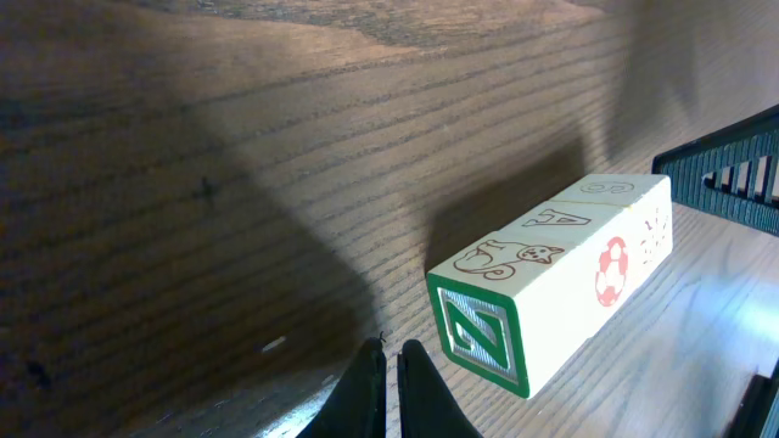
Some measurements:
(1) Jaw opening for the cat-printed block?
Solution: Approx. 3.8 centimeters
